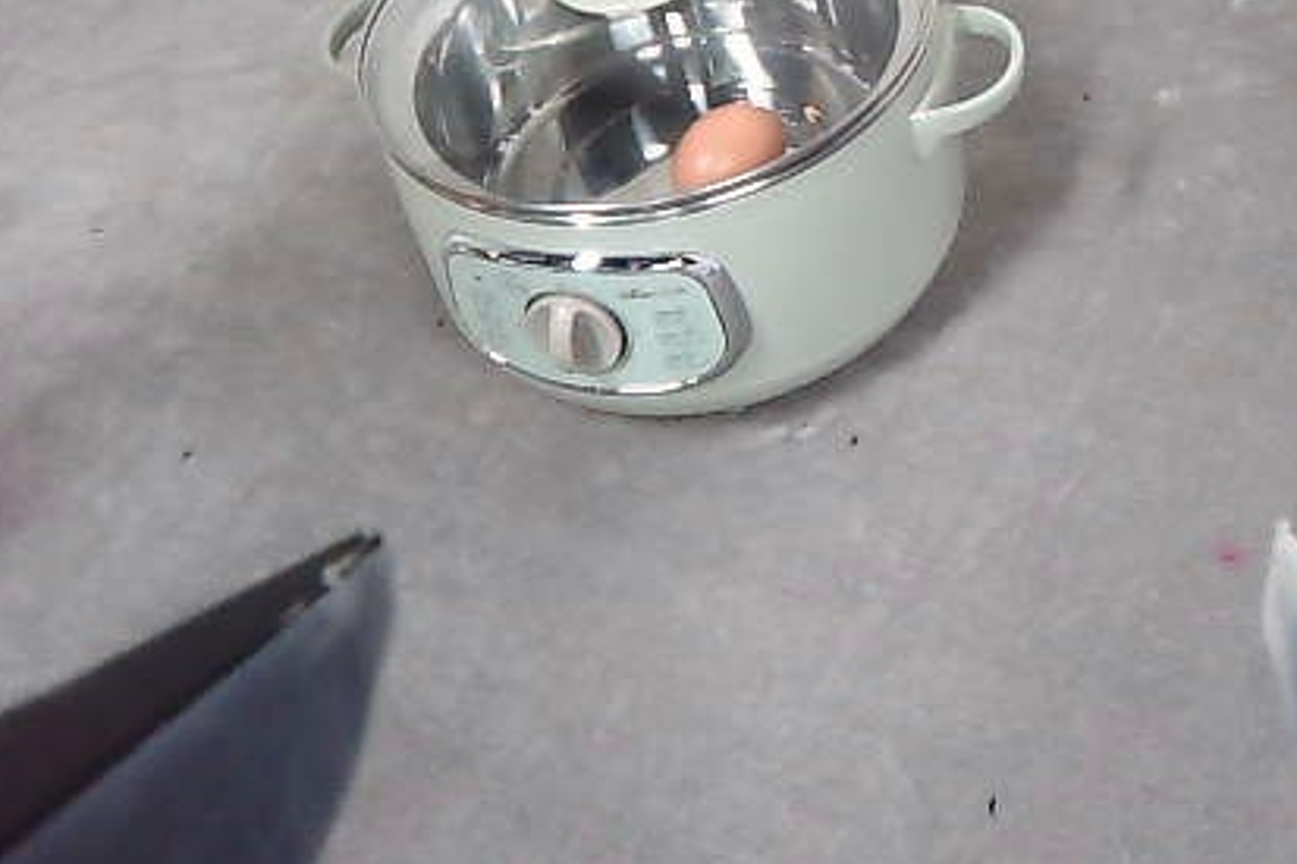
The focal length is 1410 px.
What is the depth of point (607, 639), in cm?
54.1
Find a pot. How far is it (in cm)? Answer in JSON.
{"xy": [664, 227], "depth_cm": 50.3}
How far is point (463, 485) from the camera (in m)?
0.597
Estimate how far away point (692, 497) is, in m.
0.580
